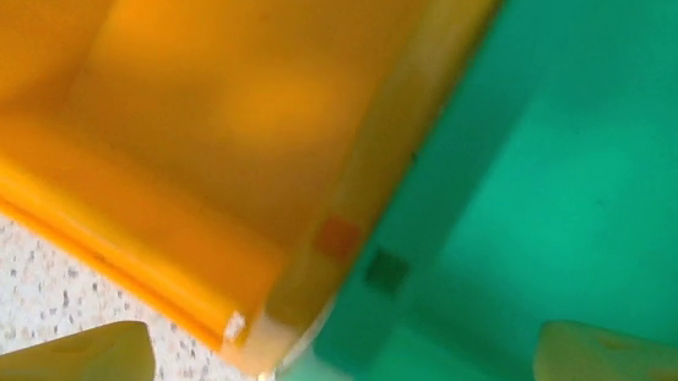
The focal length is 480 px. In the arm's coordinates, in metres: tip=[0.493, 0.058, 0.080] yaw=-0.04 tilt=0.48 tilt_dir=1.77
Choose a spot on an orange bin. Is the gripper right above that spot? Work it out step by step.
Orange bin: at (201, 64)
Where the gripper would land: (342, 344)
Gap right in the image ≈ -0.055 m
Gap up in the image ≈ 0.070 m
Image right, in the arm's axes = (cos(yaw), sin(yaw)) = (cos(-0.04), sin(-0.04)) = (0.999, -0.040)
Image up, in the arm's axes = (-sin(yaw), cos(yaw)) = (0.040, 0.999)
Move = gap right * image right + gap up * image up = -0.055 * (0.999, -0.040) + 0.070 * (0.040, 0.999) = (-0.052, 0.072) m
New position = tip + move = (0.493, 0.058) + (-0.052, 0.072) = (0.441, 0.130) m
Length of the move = sqrt((-0.052)^2 + 0.072^2) = 0.089 m
Lined up (within 0.02 m)? 0.089 >= 0.02, so no
